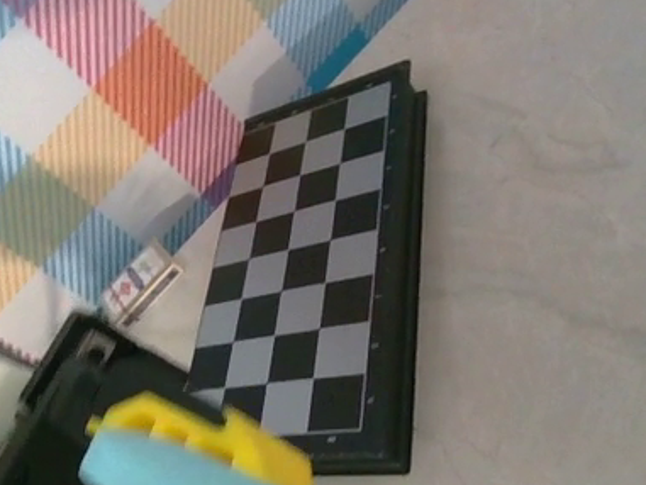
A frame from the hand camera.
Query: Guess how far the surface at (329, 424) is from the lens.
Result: 17 in
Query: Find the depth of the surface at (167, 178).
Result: 28 in
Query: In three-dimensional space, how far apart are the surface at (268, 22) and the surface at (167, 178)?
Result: 8 in
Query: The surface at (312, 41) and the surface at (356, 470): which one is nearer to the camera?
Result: the surface at (356, 470)
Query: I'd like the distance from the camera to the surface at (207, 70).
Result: 27 in
